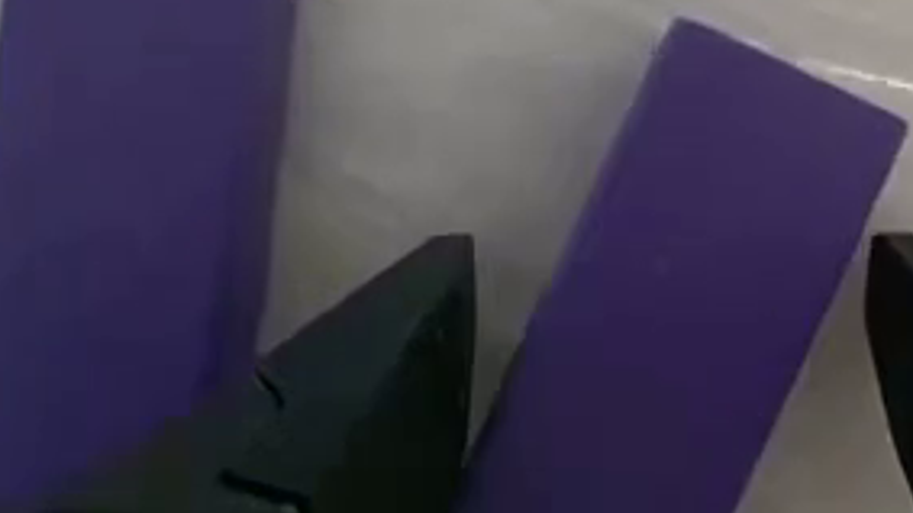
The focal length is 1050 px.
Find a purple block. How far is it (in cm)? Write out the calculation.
Position in the image: (708, 259)
Endpoints: (524, 345), (759, 452)
Size in the image = sqrt((759 - 524)^2 + (452 - 345)^2) = 258 px
Physical size: about 2.4 cm
Distance from the camera = focal length * physical size / size in the image = 1050 * 2.4 / 258 = 9.8 cm
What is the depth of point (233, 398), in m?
0.070
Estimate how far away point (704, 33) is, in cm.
9.6
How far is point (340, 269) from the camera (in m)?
0.113
